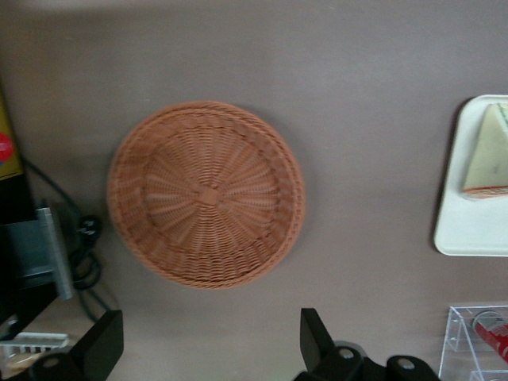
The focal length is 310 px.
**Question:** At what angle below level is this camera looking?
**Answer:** 75 deg

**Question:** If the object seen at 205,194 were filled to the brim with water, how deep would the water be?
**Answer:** 4.3 cm

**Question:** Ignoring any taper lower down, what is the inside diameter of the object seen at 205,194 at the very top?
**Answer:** 27.6 cm

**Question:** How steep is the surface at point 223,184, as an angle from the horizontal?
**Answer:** 1 deg

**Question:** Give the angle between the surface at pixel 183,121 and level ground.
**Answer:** 57 deg

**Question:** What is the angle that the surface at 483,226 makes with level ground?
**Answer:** 1 deg

